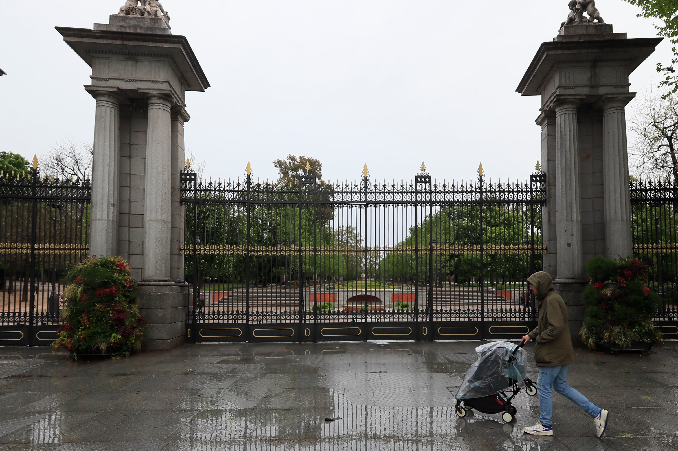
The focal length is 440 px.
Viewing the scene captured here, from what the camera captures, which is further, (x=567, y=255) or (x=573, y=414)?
(x=567, y=255)

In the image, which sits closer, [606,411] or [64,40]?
[606,411]

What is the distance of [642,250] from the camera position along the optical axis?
1166 centimetres

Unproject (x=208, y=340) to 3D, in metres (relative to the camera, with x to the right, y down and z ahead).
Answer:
(-3.47, 3.05, 11.57)

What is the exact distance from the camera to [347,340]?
38.8 feet

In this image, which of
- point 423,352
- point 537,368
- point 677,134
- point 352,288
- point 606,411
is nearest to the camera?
point 606,411

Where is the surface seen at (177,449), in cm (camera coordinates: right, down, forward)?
(-175, 244, 473)

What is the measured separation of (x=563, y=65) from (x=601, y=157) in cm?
265

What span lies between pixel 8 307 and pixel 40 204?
107 inches

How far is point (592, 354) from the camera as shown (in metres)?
10.0

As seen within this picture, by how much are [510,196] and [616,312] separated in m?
3.85

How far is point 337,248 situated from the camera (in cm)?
1193

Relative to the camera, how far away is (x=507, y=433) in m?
5.24

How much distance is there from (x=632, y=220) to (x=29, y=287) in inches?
673

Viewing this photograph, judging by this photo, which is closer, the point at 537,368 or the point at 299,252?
the point at 537,368

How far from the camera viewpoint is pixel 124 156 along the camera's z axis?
445 inches

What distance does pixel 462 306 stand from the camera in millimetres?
13265

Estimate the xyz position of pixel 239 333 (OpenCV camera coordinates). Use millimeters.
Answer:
(-2663, 2871, 11610)

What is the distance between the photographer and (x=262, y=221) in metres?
12.1

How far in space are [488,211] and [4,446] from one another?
13.5m

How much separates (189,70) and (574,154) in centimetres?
1017

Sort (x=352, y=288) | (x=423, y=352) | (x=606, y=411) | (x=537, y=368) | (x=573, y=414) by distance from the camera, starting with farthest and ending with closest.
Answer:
(x=352, y=288)
(x=423, y=352)
(x=537, y=368)
(x=573, y=414)
(x=606, y=411)

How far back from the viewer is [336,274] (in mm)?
12114
